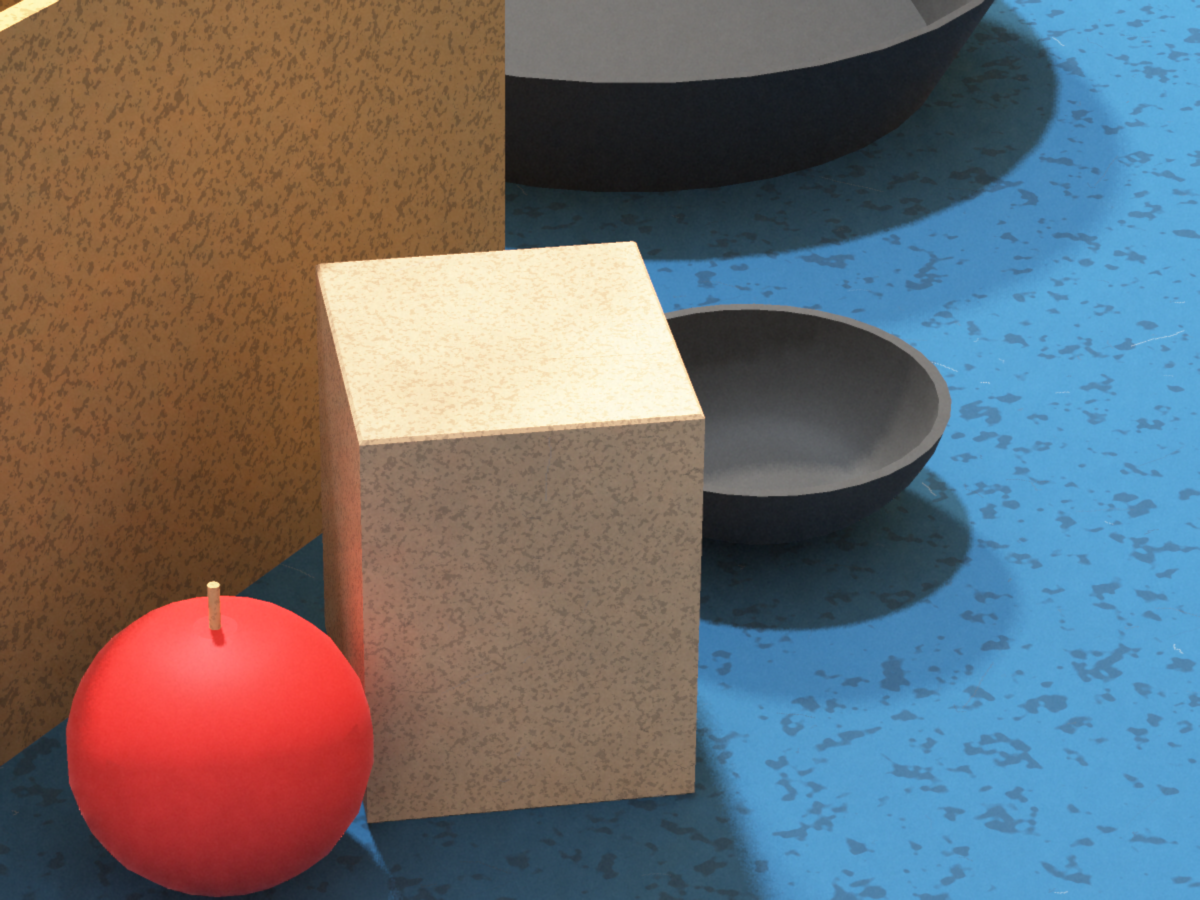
i need the depth for the box near (511,527)
(Unit: centimetres)
84.2
At what distance from the camera does the bowl near (804,418) appear? (Unit: centimetres)
101.3
How far is the point at (230,761) from me, looking through this camera? (Unit: centimetres)
81.7
How far back from the lens is the point at (708,539)? (Unit: centimetres)
97.6
Which is closer to the camera if you compare the point at (550,238) and the point at (227,485)?
point at (227,485)
